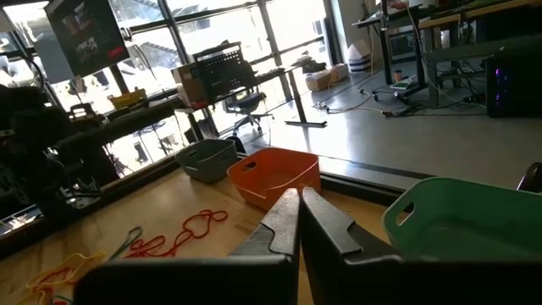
Is the green basket at column 472, row 221 supposed to come closer to the camera or go farther from the camera to get to the orange basket at column 277, row 169?
A: closer
B: farther
-> B
Which direction, right or left, gets the orange basket at column 277, row 169 over to the green basket at column 472, row 221?
A: right
B: left
-> A
Select down or up: on screen, which way is the orange basket at column 277, row 169 from the green basket at column 472, row 221?
A: down
B: up
-> B
